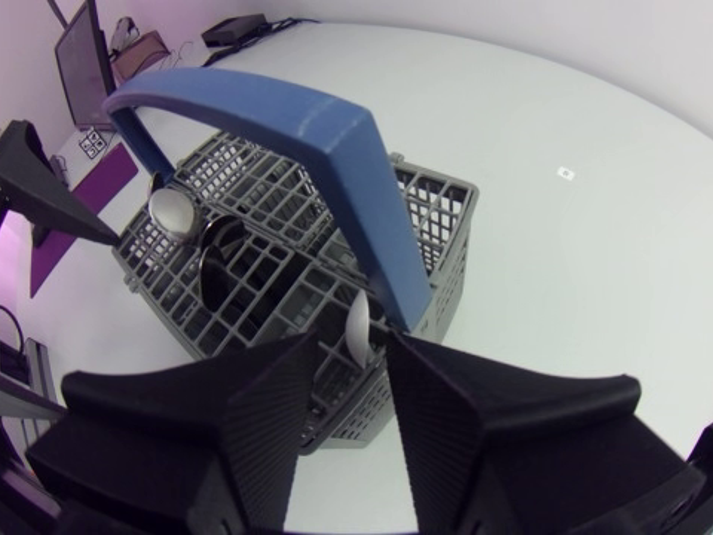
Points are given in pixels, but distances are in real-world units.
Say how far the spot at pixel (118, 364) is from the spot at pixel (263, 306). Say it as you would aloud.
two hundred eighty-four millimetres
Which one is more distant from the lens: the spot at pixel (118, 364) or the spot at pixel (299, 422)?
the spot at pixel (118, 364)
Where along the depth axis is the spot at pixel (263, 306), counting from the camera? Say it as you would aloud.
one hundred fifty-seven millimetres
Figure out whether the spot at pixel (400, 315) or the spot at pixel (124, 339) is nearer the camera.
the spot at pixel (400, 315)
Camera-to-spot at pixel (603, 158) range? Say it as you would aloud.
two hundred ninety-one millimetres
